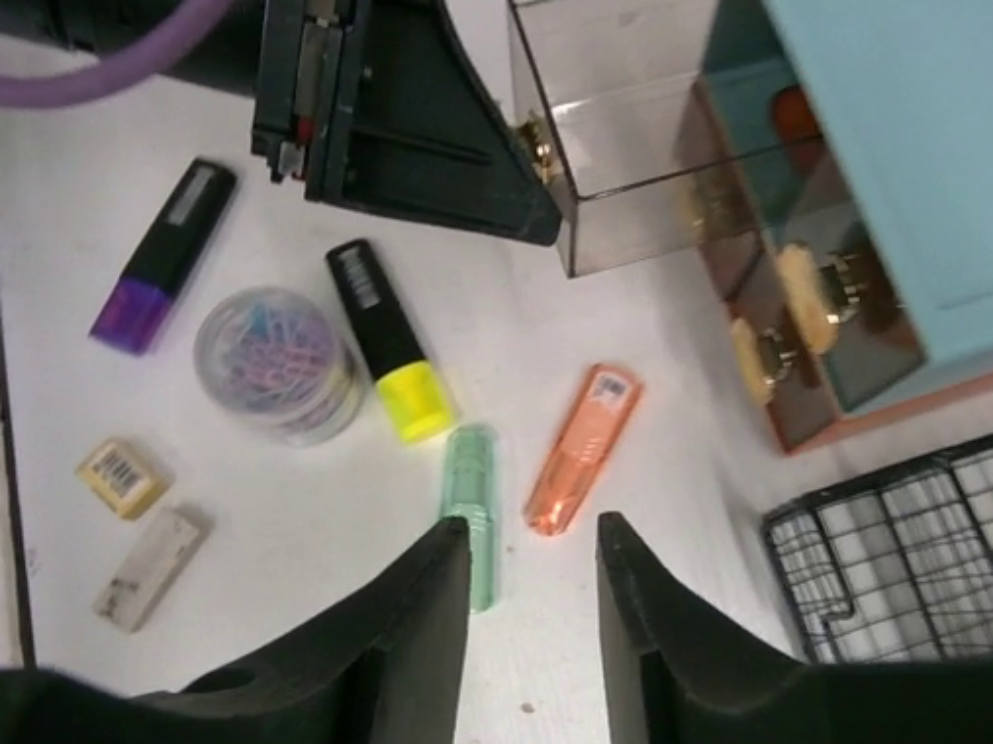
Prompt: If the brass drawer handle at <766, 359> were slid straight toward the purple marker at <157, 271>, would it move right or left across the image?
Options: left | right
Response: left

Prompt: In standard image coordinates, is the x value of the brass drawer handle greater than half the image width?
Options: no | yes
Response: yes

Prompt: Nudge the purple marker at <157, 271> a little rightward in the picture: are the orange marker at <610, 392> and the purple marker at <157, 271> then further apart or closer together?
Options: further apart | closer together
Response: closer together

